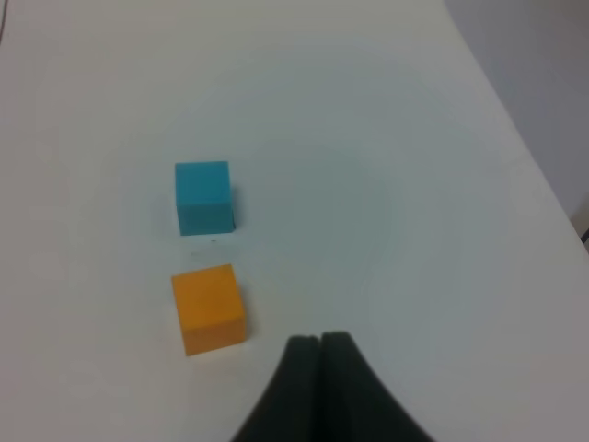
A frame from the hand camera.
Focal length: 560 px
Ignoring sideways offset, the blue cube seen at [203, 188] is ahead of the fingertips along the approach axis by 0.298 m.
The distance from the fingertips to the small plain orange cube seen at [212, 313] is 0.241 m.
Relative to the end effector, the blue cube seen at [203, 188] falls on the left.
